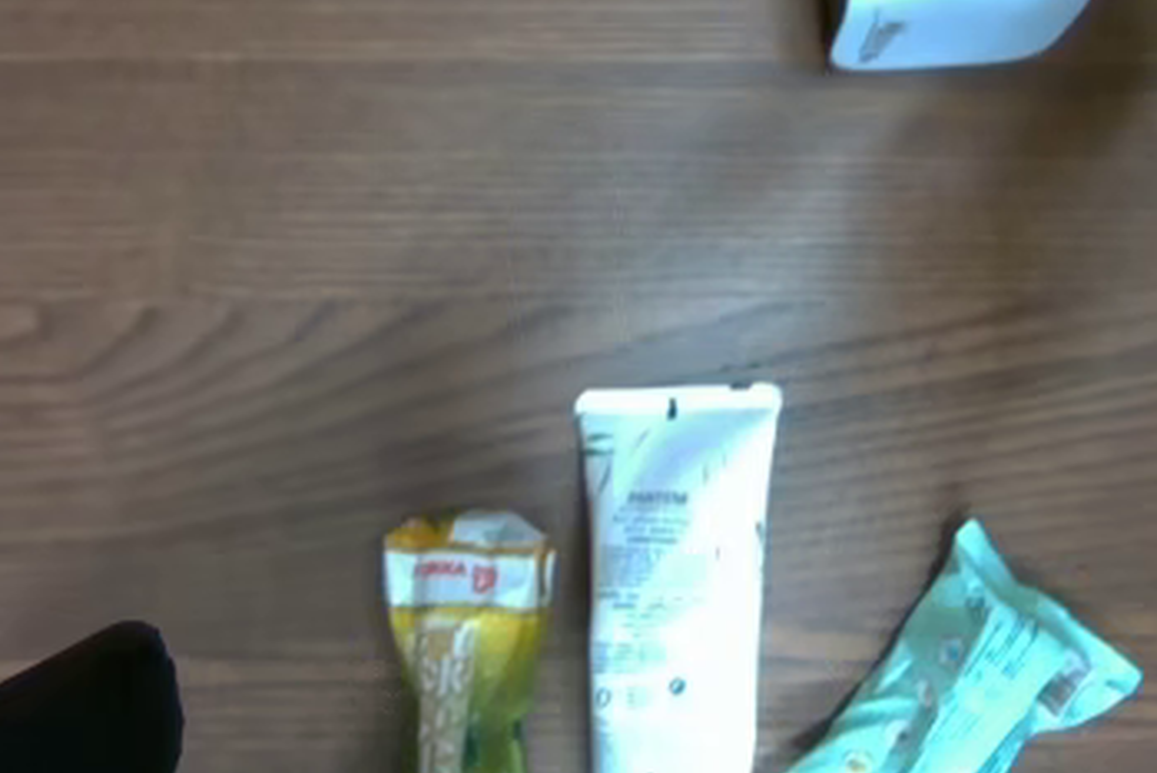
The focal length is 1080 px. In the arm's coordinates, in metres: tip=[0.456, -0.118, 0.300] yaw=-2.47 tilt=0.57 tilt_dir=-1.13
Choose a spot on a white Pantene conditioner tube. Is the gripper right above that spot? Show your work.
White Pantene conditioner tube: pixel (677, 446)
Spot straight below the gripper: (601, 476)
Error right in the picture ≈ 0.026 m
Error up in the picture ≈ 0.010 m
Picture right, in the arm's axes = (cos(yaw), sin(yaw)) = (cos(-2.47), sin(-2.47)) = (-0.783, -0.622)
Picture up, in the arm's axes = (-sin(yaw), cos(yaw)) = (0.622, -0.783)
Move = error right · picture right + error up · picture up = 0.026 · (-0.783, -0.622) + 0.010 · (0.622, -0.783) = (-0.014, -0.024) m
Goal = tip + move = (0.456, -0.118) + (-0.014, -0.024) = (0.442, -0.142) m
Distance to move = √((-0.014)² + (-0.024)²) = 0.028 m
Lined up (within 0.02 m)? 0.028 ≥ 0.02, so no
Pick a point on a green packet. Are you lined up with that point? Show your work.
Green packet: pixel (996, 671)
Spot straight below the gripper: (601, 476)
Error right in the picture ≈ 0.139 m
Error up in the picture ≈ -0.067 m
Picture right, in the arm's axes = (cos(yaw), sin(yaw)) = (cos(-2.47), sin(-2.47)) = (-0.783, -0.622)
Picture up, in the arm's axes = (-sin(yaw), cos(yaw)) = (0.622, -0.783)
Move = error right · picture right + error up · picture up = 0.139 · (-0.783, -0.622) + (-0.067) · (0.622, -0.783) = (-0.151, -0.034) m
Goal = tip + move = (0.456, -0.118) + (-0.151, -0.034) = (0.305, -0.152) m
Distance to move = √((-0.151)² + (-0.034)²) = 0.155 m
Lined up (within 0.02 m)? 0.155 ≥ 0.02, so no
